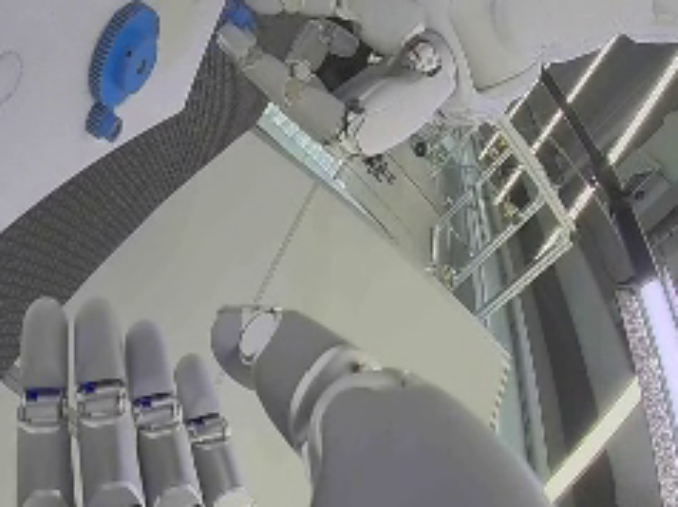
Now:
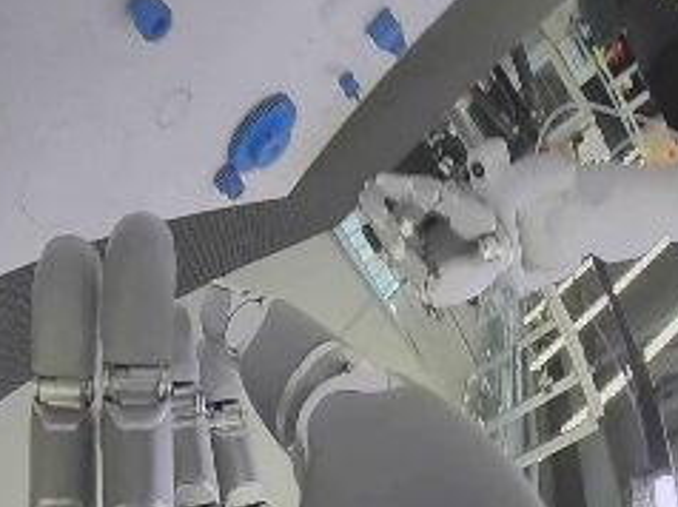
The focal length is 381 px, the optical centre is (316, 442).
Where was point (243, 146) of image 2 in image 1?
[105, 78]
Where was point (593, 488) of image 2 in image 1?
[579, 305]
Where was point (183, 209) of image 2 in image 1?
[63, 175]
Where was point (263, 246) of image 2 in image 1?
[177, 172]
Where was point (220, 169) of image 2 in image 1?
[89, 113]
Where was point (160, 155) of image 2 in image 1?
[10, 134]
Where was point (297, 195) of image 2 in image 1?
[196, 103]
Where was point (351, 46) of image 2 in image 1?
out of view
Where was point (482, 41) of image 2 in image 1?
out of view
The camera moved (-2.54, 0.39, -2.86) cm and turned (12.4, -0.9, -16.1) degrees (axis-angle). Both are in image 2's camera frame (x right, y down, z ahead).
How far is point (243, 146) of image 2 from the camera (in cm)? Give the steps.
In image 1: (105, 78)
Lens distortion: too large to triangulate
Depth by eye ≈ 23.4 cm
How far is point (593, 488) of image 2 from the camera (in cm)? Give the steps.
In image 1: (579, 305)
Lens distortion: too large to triangulate
Depth by eye ≈ 213.7 cm
